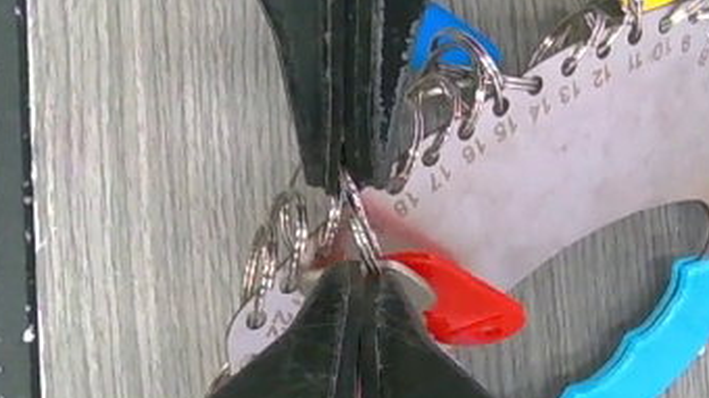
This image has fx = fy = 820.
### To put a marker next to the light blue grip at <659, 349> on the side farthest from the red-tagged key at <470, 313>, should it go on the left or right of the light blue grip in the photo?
right

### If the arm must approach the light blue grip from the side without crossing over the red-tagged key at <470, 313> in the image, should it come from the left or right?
right

